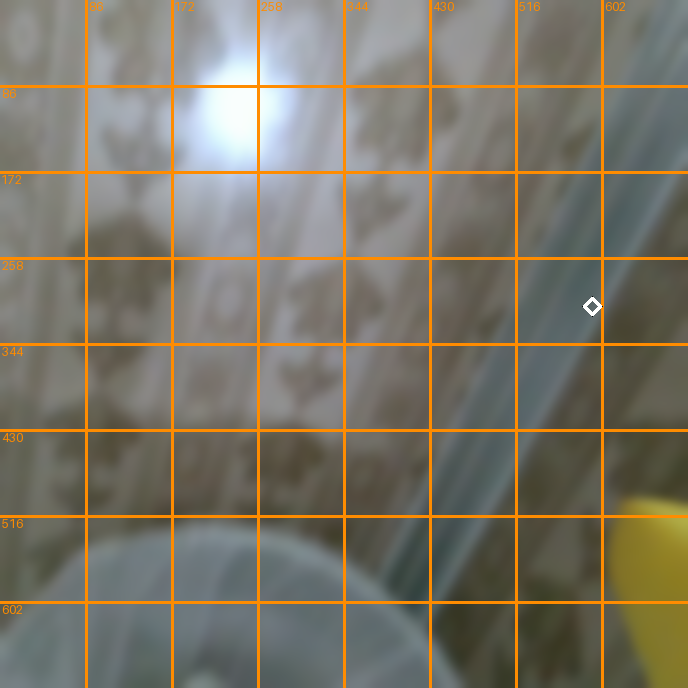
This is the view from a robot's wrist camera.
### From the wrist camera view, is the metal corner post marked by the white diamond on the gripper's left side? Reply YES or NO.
NO

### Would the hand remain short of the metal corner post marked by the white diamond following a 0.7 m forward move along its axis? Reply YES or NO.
NO

